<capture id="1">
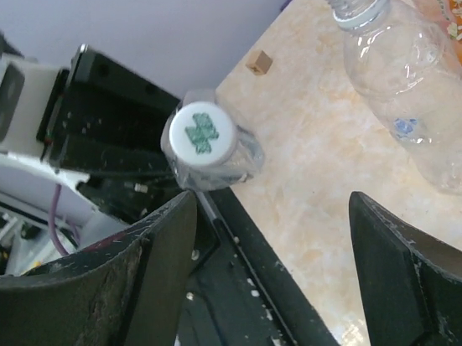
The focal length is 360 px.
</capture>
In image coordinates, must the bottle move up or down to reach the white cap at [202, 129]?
Down.
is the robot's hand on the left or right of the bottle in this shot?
Left.
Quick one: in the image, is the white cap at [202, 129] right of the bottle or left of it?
Left.
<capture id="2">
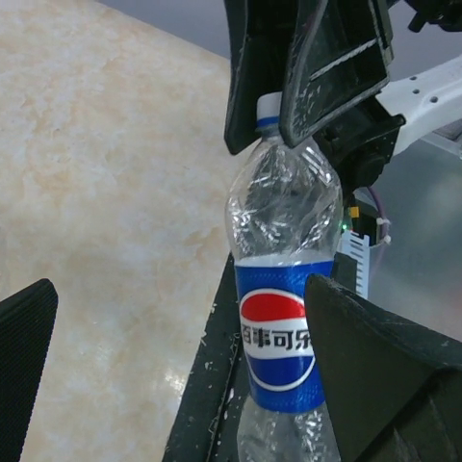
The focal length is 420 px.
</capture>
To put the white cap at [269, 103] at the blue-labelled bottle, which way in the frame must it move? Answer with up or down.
Down.
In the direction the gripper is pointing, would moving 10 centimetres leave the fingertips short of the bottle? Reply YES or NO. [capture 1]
NO.
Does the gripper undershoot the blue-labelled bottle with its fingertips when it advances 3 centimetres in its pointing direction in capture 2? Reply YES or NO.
YES.
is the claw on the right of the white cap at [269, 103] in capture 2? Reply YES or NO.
NO.
